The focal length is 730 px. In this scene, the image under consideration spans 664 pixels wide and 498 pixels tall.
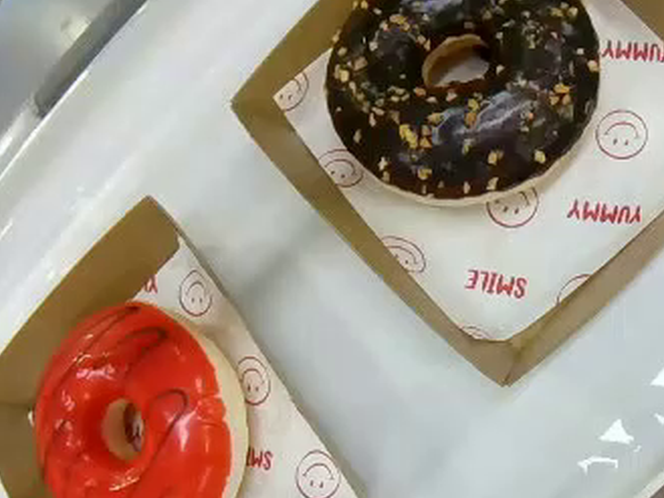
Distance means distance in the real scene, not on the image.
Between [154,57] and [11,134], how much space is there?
8.2 cm

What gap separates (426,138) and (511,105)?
1.12 inches

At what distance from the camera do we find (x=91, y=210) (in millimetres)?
313

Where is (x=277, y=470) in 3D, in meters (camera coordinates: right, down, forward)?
(-0.021, 0.080, 0.259)

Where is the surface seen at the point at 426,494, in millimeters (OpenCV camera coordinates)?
(31, 83, 237)

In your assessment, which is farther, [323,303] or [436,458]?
[323,303]

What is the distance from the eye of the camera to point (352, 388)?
25.4cm

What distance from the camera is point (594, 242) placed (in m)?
0.230

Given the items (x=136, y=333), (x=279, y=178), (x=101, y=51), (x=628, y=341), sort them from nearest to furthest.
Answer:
(x=628, y=341) → (x=136, y=333) → (x=279, y=178) → (x=101, y=51)

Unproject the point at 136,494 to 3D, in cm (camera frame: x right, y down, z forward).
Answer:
(-7.2, 8.6, 24.5)

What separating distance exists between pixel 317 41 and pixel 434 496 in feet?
0.546

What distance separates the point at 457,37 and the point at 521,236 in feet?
0.233

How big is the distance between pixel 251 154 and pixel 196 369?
3.50 inches

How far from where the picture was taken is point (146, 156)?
0.306 m

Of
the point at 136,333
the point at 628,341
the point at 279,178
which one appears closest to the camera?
the point at 628,341

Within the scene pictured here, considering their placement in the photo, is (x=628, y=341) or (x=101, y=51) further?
(x=101, y=51)

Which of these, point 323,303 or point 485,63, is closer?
point 485,63

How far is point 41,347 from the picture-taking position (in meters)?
0.288

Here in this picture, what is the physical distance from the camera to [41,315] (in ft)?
0.918

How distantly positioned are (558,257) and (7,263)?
249 mm

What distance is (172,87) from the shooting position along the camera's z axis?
0.307 meters

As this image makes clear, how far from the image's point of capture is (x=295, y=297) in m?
0.269

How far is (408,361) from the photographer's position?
0.248 meters
